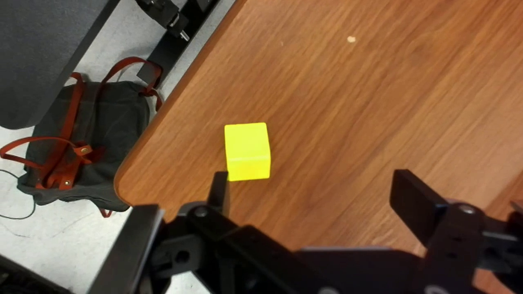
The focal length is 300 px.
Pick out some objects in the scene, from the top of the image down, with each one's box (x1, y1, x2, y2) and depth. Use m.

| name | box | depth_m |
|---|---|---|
| dark gray backpack | [0, 57, 162, 217] | 0.661 |
| yellow cube | [224, 122, 271, 181] | 0.195 |

